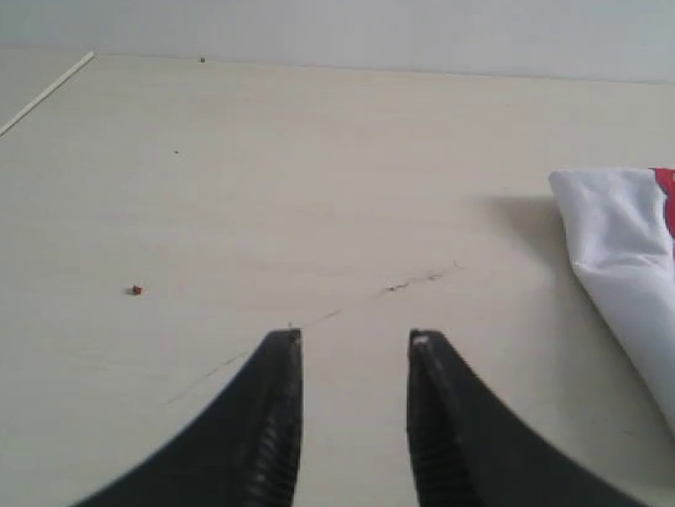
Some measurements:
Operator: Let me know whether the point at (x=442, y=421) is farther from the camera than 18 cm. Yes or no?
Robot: no
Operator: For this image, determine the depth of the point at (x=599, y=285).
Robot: 37.0 cm
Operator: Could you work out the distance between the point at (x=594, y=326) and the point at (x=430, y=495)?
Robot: 29.6 cm
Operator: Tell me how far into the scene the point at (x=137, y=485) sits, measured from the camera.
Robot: 6.9 cm
